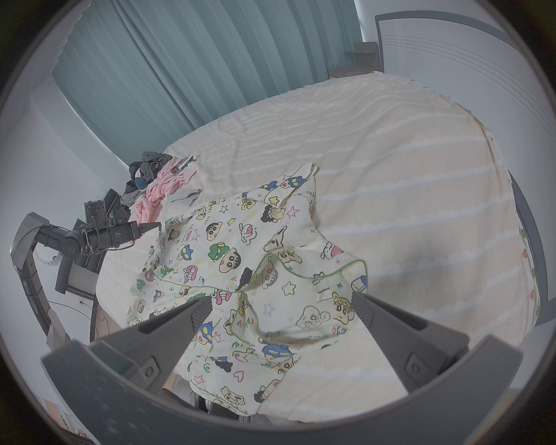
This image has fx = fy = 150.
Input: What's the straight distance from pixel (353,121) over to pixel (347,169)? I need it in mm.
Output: 218 mm
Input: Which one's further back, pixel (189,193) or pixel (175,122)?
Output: pixel (175,122)
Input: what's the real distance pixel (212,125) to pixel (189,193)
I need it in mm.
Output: 791 mm
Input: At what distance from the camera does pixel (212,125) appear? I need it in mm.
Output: 947 mm
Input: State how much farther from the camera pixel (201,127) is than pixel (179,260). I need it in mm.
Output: 729 mm
